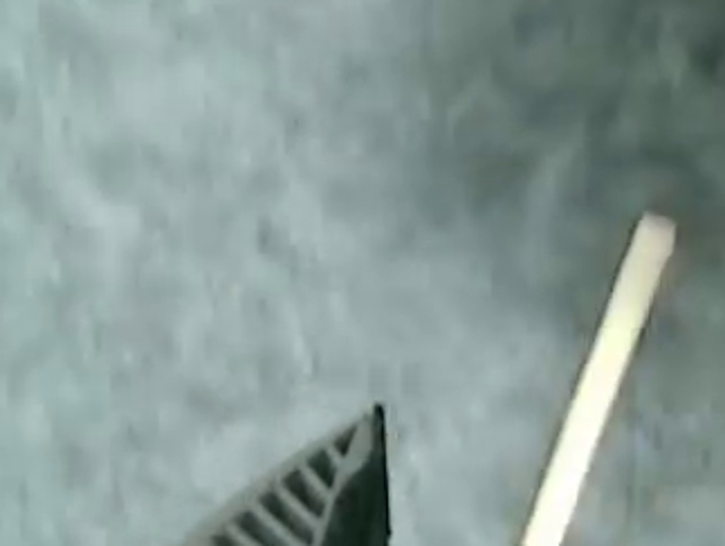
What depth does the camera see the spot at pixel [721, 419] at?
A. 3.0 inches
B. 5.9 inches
B
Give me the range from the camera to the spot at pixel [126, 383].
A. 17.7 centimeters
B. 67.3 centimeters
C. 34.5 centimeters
A
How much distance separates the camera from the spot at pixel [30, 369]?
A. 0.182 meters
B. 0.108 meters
A
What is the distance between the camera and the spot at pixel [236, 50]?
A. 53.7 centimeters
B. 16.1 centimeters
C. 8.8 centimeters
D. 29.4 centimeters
B
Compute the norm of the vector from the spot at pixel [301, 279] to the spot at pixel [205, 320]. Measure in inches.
0.7 inches
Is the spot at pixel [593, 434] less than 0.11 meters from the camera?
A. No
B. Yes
A
